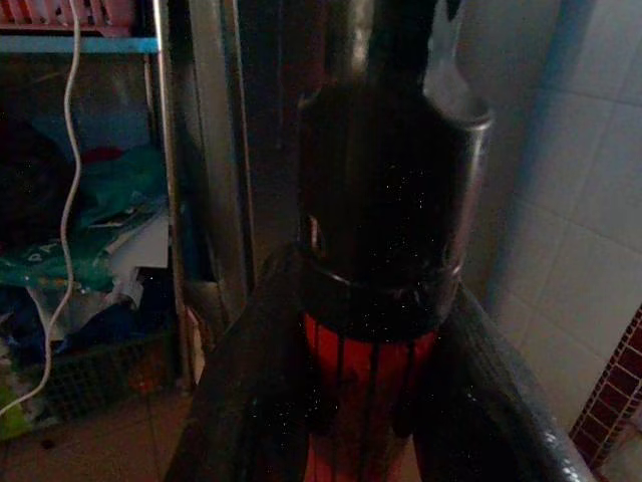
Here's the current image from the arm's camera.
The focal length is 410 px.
Operator: Can you tell how far point 524,258 is from the camera? Roughly is fine. Write numbers in words.
Robot: Ninety-five centimetres.
Operator: Need the farther of point 158,77 and point 153,428 from the camera.
Robot: Point 153,428.
Operator: Report the point-to-point distance between point 240,329 and point 524,258. Roughly is fine. Write numbers in words.
Robot: One hundred one centimetres.
